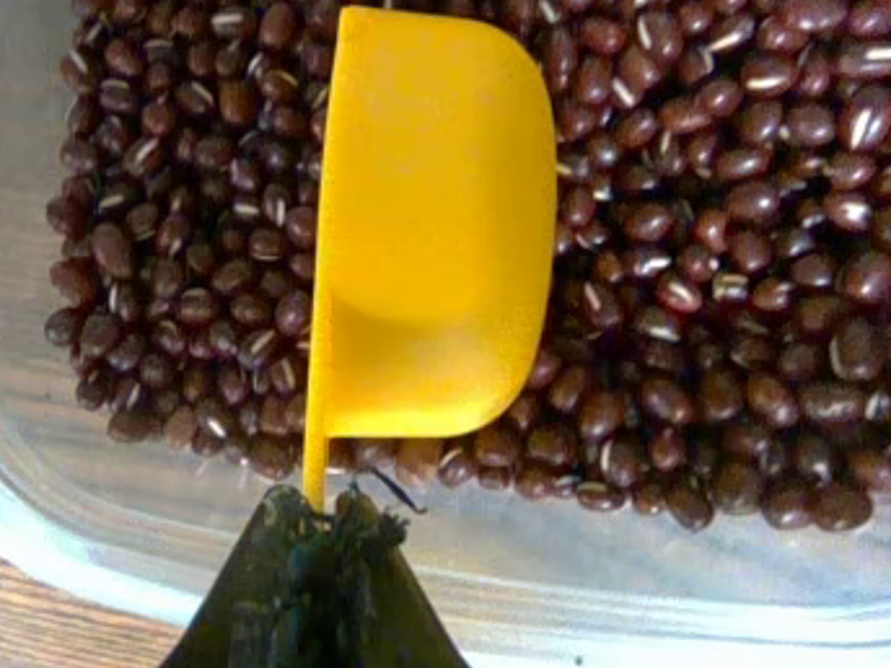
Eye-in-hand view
End to end, the yellow scoop spans about 5.5 centimetres.
